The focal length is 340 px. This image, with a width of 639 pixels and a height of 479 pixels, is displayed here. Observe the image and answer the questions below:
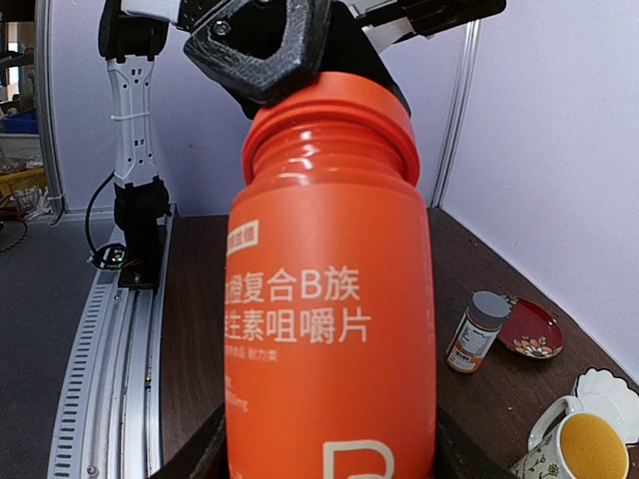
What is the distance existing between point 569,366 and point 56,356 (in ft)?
2.476

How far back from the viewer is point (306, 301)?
0.201ft

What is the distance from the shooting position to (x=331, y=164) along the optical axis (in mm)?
70

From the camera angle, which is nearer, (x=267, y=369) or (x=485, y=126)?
(x=267, y=369)

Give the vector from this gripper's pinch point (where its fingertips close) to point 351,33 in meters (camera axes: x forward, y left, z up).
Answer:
(0.018, -0.009, 0.131)

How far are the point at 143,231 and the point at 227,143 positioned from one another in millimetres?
297

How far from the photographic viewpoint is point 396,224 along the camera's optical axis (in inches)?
2.70

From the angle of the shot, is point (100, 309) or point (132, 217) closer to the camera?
point (100, 309)

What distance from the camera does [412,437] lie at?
5.9 centimetres

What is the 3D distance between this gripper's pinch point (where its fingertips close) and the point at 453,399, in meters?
0.357

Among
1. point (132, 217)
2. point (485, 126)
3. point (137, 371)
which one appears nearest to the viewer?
point (137, 371)

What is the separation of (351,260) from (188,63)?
700 mm

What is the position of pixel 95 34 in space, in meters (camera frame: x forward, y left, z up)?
(0.490, 0.463, 0.411)

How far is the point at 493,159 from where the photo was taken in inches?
29.79

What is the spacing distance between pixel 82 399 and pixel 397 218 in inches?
16.26

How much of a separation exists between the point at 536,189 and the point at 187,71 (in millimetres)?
784

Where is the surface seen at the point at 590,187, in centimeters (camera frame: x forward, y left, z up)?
(51.0, -51.4, 9.7)

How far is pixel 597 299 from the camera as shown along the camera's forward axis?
0.498 metres

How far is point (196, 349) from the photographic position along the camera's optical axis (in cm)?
39.7

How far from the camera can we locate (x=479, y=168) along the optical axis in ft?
2.646

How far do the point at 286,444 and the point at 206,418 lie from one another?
1.074 feet

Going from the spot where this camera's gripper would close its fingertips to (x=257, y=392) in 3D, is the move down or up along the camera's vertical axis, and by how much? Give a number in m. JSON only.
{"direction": "up", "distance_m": 0.024}

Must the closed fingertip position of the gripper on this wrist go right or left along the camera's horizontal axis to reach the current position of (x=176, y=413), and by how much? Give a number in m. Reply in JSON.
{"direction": "left", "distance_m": 0.164}

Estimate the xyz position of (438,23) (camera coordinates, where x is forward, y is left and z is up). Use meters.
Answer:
(0.132, -0.054, 0.101)

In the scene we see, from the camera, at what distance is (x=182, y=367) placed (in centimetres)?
36.9

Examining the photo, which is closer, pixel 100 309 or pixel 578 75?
pixel 100 309

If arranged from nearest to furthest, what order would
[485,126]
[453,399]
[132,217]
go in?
[453,399] → [132,217] → [485,126]
